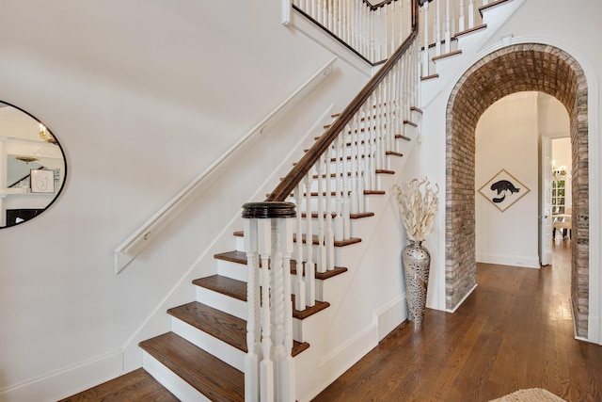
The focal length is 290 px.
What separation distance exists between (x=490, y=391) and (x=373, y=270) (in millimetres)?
995

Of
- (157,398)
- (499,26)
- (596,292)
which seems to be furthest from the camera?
(499,26)

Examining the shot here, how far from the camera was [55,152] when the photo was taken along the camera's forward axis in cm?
168

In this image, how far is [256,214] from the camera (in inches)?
51.1

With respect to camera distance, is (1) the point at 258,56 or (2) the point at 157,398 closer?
(2) the point at 157,398

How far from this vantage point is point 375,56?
4.27m

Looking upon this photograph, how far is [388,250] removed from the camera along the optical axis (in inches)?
100

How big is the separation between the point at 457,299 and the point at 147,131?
11.1 ft

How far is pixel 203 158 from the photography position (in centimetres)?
236

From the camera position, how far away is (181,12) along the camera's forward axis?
221cm

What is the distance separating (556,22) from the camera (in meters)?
2.46

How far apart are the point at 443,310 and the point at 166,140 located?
307 centimetres

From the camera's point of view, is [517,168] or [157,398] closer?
[157,398]

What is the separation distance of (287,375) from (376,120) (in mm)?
1984

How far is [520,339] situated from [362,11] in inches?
166

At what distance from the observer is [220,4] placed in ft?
8.04

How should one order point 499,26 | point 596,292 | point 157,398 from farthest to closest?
point 499,26
point 596,292
point 157,398

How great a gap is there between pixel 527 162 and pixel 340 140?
476 cm

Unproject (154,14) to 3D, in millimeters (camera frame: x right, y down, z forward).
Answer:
(-1063, -1354, 2078)

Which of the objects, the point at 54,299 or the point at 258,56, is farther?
the point at 258,56

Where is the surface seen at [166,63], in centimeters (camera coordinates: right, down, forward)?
(-101, -103, 214)

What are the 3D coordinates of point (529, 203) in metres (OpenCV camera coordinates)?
(3.93, 0.05, 4.93)

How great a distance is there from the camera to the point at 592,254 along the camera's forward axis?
2279 millimetres
